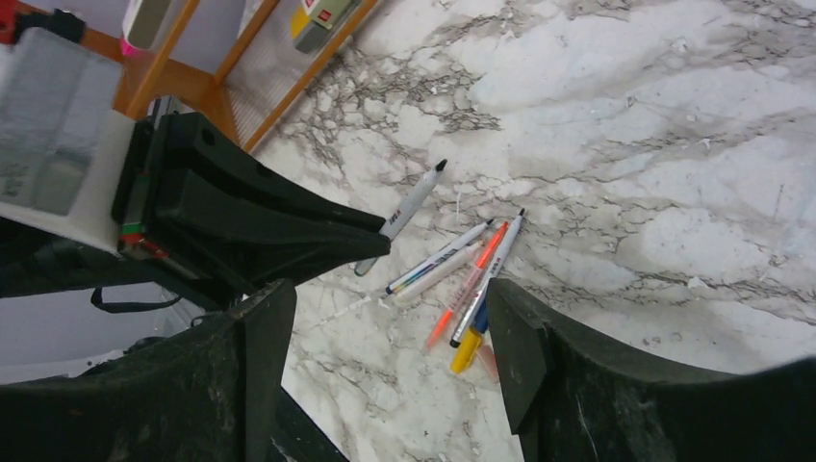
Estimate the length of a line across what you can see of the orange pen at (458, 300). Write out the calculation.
Actual size ≈ 13.8 cm
Opposite edges: (428, 349), (507, 224)
Size in the image = √((507 − 428)² + (349 − 224)²) = 148 px
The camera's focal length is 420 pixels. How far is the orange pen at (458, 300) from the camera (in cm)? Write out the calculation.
Depth = focal length × actual size / size in the image = 420 × 13.8 / 148 = 39.2 cm
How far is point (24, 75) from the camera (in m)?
0.112
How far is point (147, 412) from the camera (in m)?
0.063
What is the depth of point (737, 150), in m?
0.257
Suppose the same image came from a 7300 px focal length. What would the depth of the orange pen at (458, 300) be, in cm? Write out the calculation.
Depth = focal length × actual size / size in the image = 7300 × 13.8 / 148 = 680.7 cm
